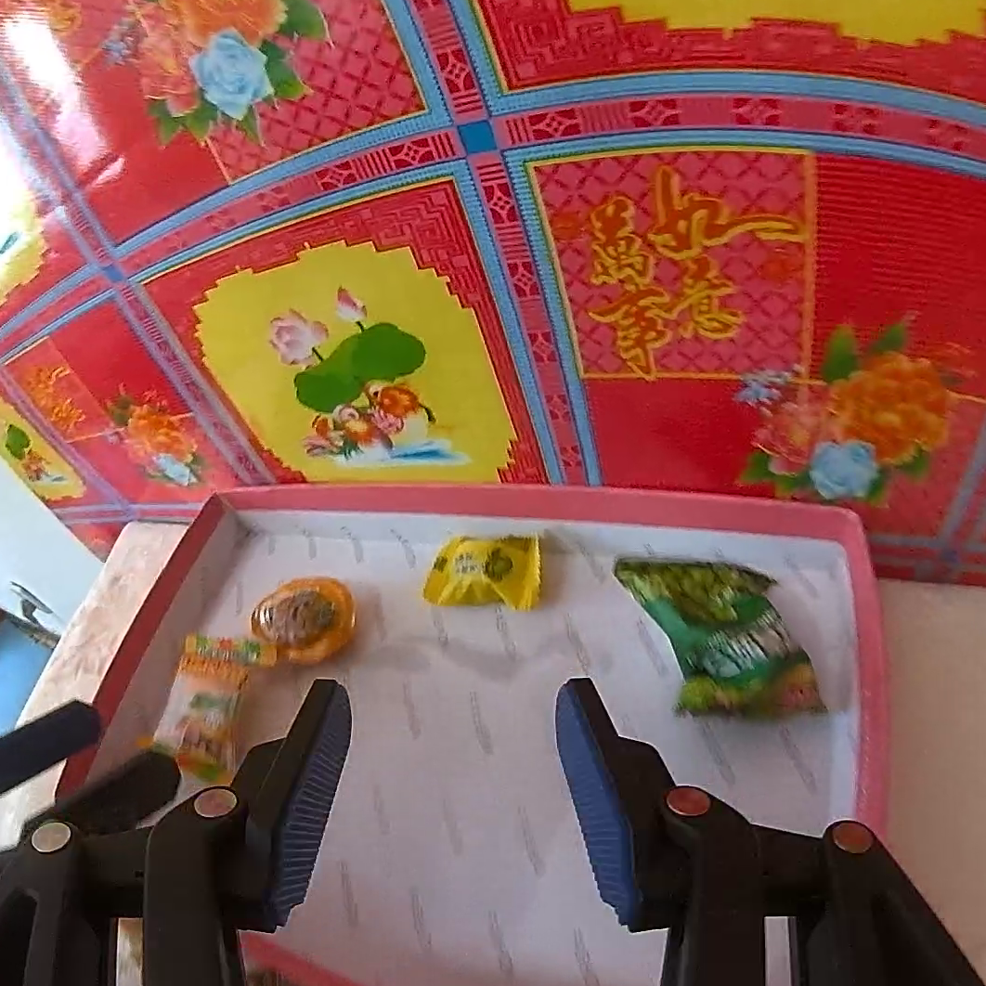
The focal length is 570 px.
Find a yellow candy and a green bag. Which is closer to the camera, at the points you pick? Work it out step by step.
Yellow candy: pixel (486, 571), depth ≈ 20.3 cm
Green bag: pixel (730, 643), depth ≈ 14.4 cm
Depths: 14.4 < 20.3
Answer: green bag
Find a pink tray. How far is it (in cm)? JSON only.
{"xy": [869, 667], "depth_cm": 12.9}
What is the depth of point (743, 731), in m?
0.155
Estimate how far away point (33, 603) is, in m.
0.848
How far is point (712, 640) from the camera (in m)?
0.146
